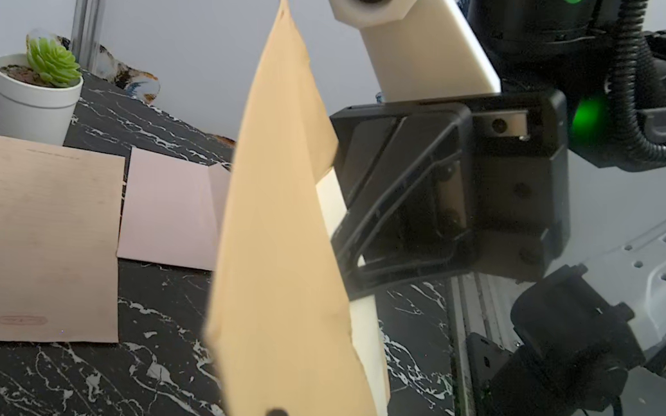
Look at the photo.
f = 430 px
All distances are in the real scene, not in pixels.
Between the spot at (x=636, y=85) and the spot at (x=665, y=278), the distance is 0.200 m.
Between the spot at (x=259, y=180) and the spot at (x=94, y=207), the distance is 0.384 m.
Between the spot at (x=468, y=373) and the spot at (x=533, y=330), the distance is 0.104 m.
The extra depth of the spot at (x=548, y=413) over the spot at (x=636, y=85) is 0.171 m.
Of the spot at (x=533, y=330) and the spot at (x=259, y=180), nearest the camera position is the spot at (x=259, y=180).
